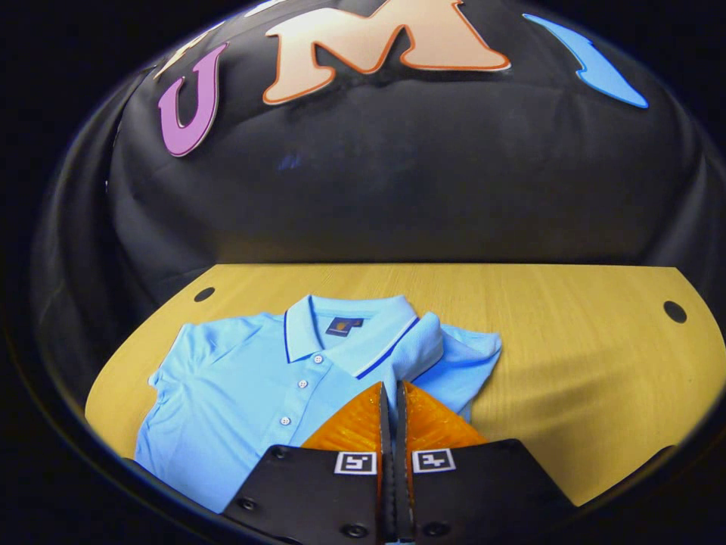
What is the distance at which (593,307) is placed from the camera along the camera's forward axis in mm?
185

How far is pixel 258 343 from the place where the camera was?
278mm

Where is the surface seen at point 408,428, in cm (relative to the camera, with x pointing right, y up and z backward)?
(1.8, -7.9, -8.6)

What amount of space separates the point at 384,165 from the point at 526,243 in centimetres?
23.9

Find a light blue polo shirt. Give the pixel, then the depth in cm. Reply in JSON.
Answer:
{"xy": [249, 393], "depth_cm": 20.3}

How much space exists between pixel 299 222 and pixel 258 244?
0.126 meters

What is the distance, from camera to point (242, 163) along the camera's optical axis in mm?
355

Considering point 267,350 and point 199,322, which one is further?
point 199,322

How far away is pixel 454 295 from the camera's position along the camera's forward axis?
0.279 meters

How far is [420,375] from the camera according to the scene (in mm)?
175

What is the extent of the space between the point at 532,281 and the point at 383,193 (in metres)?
0.246

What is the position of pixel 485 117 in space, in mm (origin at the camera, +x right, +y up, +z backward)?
(142, 222, -213)

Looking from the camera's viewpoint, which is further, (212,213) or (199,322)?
(212,213)

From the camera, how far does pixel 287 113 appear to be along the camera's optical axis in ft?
0.922

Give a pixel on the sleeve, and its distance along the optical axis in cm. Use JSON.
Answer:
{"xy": [423, 344], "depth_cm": 16.0}

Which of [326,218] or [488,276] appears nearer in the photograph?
[488,276]

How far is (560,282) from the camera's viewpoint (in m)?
0.242

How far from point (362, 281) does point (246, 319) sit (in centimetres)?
19.0

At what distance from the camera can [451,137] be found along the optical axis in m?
0.245

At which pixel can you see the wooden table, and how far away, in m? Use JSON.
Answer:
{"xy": [591, 364], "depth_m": 0.131}
